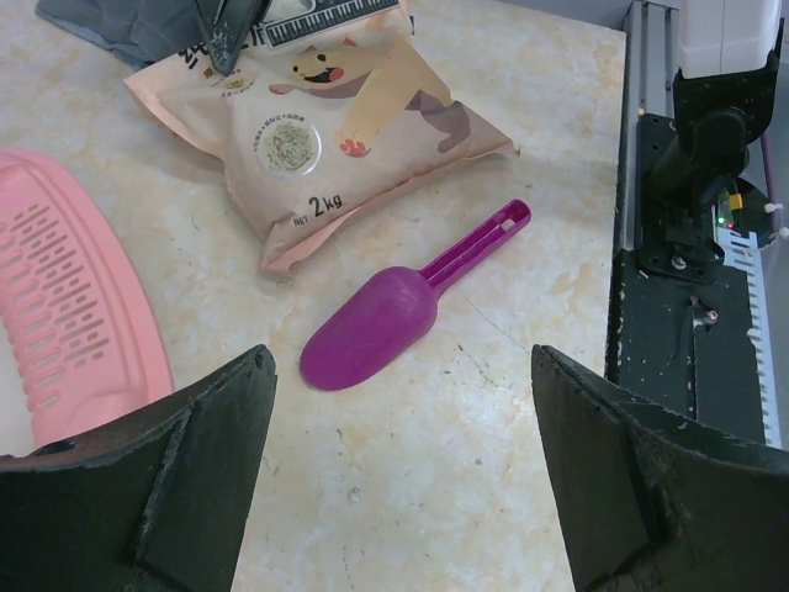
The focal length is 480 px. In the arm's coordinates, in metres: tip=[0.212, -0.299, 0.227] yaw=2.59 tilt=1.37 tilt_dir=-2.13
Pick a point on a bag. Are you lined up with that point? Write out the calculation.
Bag: pixel (327, 126)
Spot straight below the gripper: (398, 471)
Gap right in the picture ≈ -0.058 m
Gap up in the picture ≈ 0.240 m
Picture right, in the arm's axes = (cos(yaw), sin(yaw)) = (cos(2.59), sin(2.59)) = (-0.852, 0.524)
Picture up, in the arm's axes = (-sin(yaw), cos(yaw)) = (-0.524, -0.852)
Move = gap right × picture right + gap up × picture up = -0.058 × (-0.852, 0.524) + 0.240 × (-0.524, -0.852) = (-0.076, -0.235) m
Target = tip + move = (0.212, -0.299) + (-0.076, -0.235) = (0.136, -0.534) m
Distance to move = √((-0.076)² + (-0.235)²) = 0.247 m
Lined up (within 0.02 m)? 0.247 ≥ 0.02, so no
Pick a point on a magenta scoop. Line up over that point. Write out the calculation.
Magenta scoop: pixel (392, 308)
Spot straight below the gripper: (398, 471)
Gap right in the picture ≈ -0.005 m
Gap up in the picture ≈ 0.105 m
Picture right, in the arm's axes = (cos(yaw), sin(yaw)) = (cos(2.59), sin(2.59)) = (-0.852, 0.524)
Picture up, in the arm's axes = (-sin(yaw), cos(yaw)) = (-0.524, -0.852)
Move = gap right × picture right + gap up × picture up = -0.005 × (-0.852, 0.524) + 0.105 × (-0.524, -0.852) = (-0.051, -0.092) m
Target = tip + move = (0.212, -0.299) + (-0.051, -0.092) = (0.161, -0.391) m
Distance to move = √((-0.051)² + (-0.092)²) = 0.105 m
Lined up before the move (within 0.02 m)? 0.105 ≥ 0.02, so no
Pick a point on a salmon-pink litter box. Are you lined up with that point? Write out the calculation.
Salmon-pink litter box: pixel (75, 308)
Spot straight below the gripper: (398, 471)
Gap right in the picture ≈ -0.186 m
Gap up in the picture ≈ 0.069 m
Picture right, in the arm's axes = (cos(yaw), sin(yaw)) = (cos(2.59), sin(2.59)) = (-0.852, 0.524)
Picture up, in the arm's axes = (-sin(yaw), cos(yaw)) = (-0.524, -0.852)
Move = gap right × picture right + gap up × picture up = -0.186 × (-0.852, 0.524) + 0.069 × (-0.524, -0.852) = (0.122, -0.156) m
Target = tip + move = (0.212, -0.299) + (0.122, -0.156) = (0.334, -0.455) m
Distance to move = √(0.122² + (-0.156)²) = 0.198 m
Lined up (within 0.02 m)? 0.198 ≥ 0.02, so no
